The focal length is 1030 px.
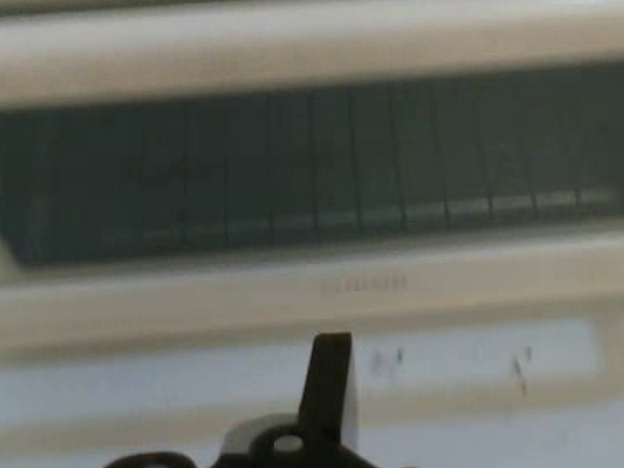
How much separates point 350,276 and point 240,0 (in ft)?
0.595

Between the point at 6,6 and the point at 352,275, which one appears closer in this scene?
the point at 6,6

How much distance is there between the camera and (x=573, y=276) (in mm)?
501

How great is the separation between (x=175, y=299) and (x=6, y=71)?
0.594 ft

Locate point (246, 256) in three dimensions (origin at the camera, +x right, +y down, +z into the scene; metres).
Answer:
(-0.031, 0.010, 0.493)

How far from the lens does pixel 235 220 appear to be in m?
0.480

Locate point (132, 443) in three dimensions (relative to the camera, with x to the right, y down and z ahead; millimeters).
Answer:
(-90, 106, 543)

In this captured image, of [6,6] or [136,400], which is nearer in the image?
[6,6]

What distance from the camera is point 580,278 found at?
50.2 centimetres

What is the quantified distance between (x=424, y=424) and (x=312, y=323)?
0.078 m

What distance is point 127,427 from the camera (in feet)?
1.792

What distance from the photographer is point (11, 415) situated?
1.824ft

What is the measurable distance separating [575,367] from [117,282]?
234 mm

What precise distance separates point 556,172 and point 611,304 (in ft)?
0.397

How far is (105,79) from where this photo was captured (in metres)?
0.358

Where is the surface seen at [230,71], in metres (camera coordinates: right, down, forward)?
(-0.028, -0.056, 0.356)

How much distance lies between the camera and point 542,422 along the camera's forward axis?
525 mm

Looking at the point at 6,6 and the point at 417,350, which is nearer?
the point at 6,6

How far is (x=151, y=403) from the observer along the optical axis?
0.549 meters

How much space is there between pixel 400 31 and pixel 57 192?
0.617 feet

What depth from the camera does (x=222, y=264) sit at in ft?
1.624
